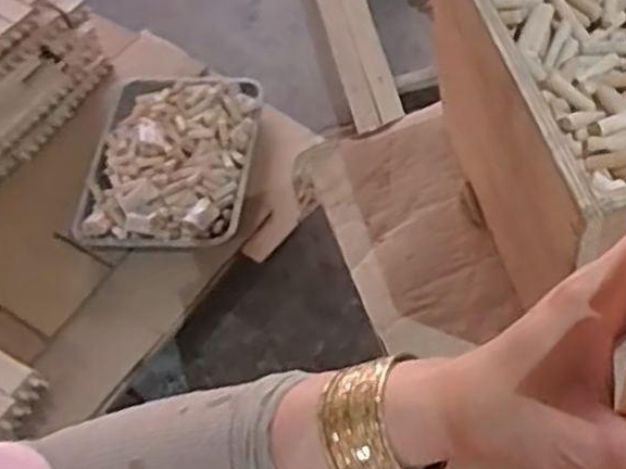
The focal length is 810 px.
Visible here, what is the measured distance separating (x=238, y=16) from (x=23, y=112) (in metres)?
0.570

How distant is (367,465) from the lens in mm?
322

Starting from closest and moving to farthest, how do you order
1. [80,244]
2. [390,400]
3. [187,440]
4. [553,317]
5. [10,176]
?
[553,317] → [390,400] → [187,440] → [80,244] → [10,176]

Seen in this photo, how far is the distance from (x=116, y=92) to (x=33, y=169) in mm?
237

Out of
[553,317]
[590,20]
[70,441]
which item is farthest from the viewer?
[590,20]

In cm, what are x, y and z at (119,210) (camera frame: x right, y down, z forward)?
(-35.7, -4.7, 162.9)

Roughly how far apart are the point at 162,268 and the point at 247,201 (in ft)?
0.654

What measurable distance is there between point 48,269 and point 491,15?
1.397 metres

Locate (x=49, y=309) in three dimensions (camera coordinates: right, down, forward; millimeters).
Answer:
(-493, 145, 1678)

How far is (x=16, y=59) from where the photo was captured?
1785 mm

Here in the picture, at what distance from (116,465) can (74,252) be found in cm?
138.3

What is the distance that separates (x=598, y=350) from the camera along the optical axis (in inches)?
10.28

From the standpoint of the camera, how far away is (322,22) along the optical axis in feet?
6.586

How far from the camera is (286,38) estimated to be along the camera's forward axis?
2.060 m

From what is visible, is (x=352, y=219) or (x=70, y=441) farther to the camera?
(x=352, y=219)

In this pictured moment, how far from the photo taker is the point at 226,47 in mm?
2122

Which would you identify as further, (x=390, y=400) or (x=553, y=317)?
(x=390, y=400)

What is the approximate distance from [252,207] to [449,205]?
93.8 centimetres

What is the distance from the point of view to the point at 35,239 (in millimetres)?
1769

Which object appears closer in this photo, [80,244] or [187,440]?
[187,440]

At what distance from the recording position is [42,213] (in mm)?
1794

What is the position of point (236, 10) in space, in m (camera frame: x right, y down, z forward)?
(-0.184, -0.563, 2.093)

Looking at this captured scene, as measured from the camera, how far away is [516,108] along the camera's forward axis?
464 millimetres
